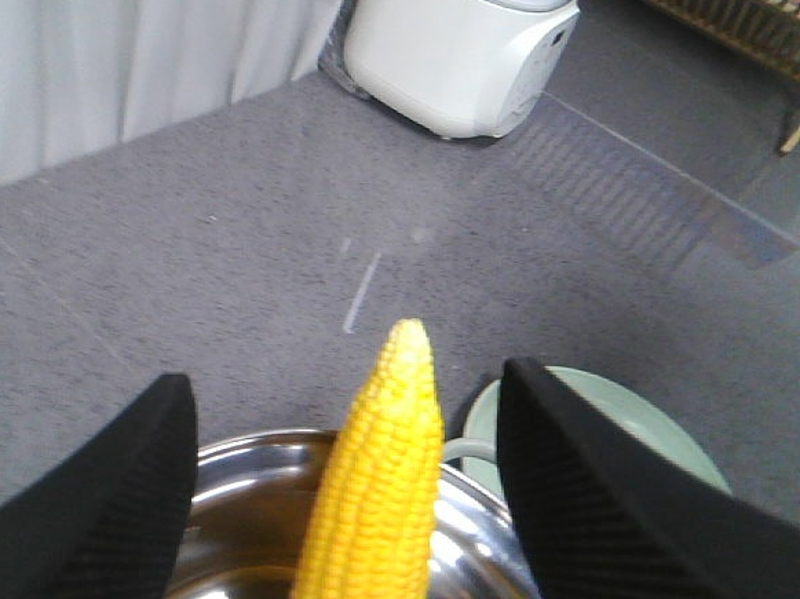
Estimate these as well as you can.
Operator: Please say distance from gripper finger tip until the corn cob. (Unit: metres)
Robot: approx. 0.103 m
